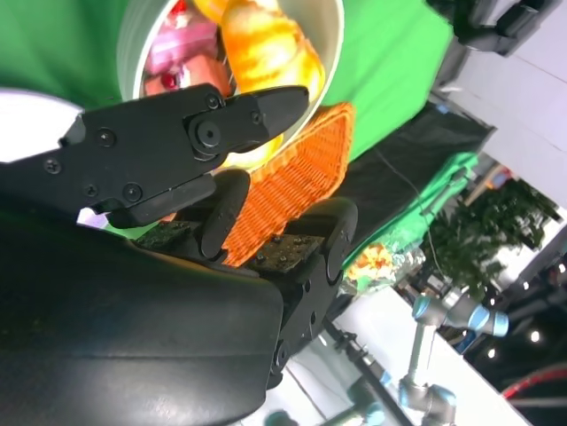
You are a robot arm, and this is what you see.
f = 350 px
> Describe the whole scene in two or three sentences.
A black robotic gripper reaches over a green-covered surface, where an orange woven basket sits next to a white container holding bread-like and cake-like items. In the background there is a black-covered surface, more green material, and a white and blue robot arm. Dark green foliage and small bright lights are visible at the right side.
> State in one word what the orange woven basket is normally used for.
Storage
> Work out how far the surface at (406, 246) is from the point @ (328, 36). Answer in centimetres. Leave out the unit.
86.2
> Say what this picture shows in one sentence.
The picture shows a black robotic gripper close to an orange woven basket and a white container of bread-like and cake-like items on a green surface, with a robot arm in the background.
